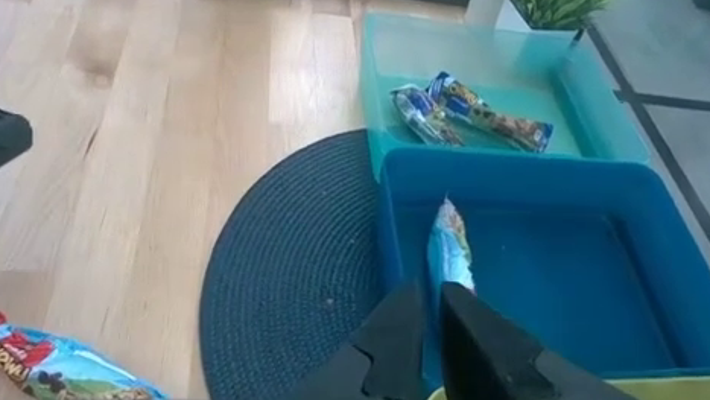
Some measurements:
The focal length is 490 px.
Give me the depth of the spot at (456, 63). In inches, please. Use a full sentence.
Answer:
Relative to the camera, the spot at (456, 63) sits at a depth of 22.6 inches.
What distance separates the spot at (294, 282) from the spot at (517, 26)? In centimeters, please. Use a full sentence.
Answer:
The real-world distance between the spot at (294, 282) and the spot at (517, 26) is approximately 40.3 centimeters.
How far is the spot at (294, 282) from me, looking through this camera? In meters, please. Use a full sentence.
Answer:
From the viewpoint of this photo, the spot at (294, 282) is 0.382 meters away.
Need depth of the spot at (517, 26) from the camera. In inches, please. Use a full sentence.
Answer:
The spot at (517, 26) is at a depth of 22.5 inches.
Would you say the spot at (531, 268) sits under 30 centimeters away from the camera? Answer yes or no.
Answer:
no
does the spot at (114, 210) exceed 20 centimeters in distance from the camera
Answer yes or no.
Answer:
yes
